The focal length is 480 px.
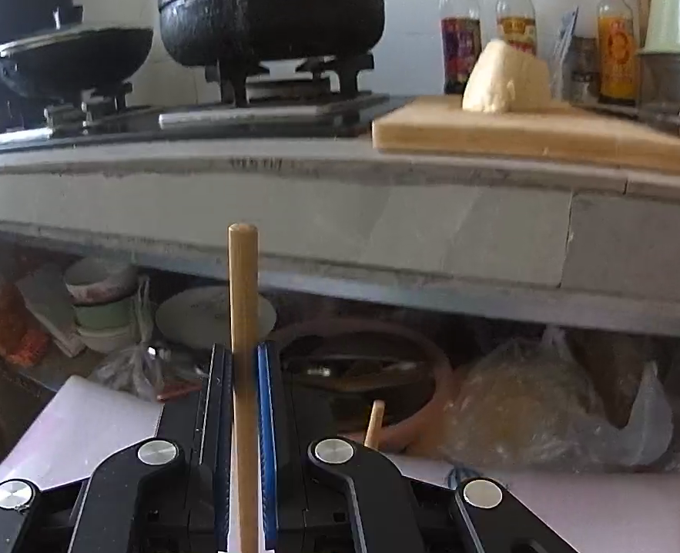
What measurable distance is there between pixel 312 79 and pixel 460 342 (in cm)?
43.4

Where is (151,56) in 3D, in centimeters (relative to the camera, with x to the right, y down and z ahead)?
(-40.8, -49.4, 91.4)

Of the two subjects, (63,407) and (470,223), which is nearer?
(470,223)

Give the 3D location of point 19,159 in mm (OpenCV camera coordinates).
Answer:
(-328, -119, 397)

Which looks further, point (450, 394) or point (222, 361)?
point (450, 394)

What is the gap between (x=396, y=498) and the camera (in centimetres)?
7.0

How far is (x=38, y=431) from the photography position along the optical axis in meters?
0.439

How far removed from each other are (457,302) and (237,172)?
17.6 cm

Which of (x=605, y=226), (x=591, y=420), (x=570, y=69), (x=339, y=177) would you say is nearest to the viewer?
(x=605, y=226)

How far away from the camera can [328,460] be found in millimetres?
78

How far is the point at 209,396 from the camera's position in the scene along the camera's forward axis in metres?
0.096

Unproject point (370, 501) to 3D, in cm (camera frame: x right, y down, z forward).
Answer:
(0.6, 3.5, 6.9)

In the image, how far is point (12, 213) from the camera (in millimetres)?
410

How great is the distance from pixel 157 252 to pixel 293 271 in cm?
11.8

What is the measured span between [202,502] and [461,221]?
8.75 inches

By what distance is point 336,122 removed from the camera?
36.7 centimetres

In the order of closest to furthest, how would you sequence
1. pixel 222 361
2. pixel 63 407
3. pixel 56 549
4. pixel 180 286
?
pixel 56 549, pixel 222 361, pixel 63 407, pixel 180 286

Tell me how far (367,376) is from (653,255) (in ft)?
1.520

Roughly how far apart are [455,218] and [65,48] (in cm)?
62.9

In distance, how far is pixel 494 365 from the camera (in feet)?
1.542

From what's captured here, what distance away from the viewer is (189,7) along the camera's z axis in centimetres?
40.1

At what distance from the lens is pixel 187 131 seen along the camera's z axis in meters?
0.408
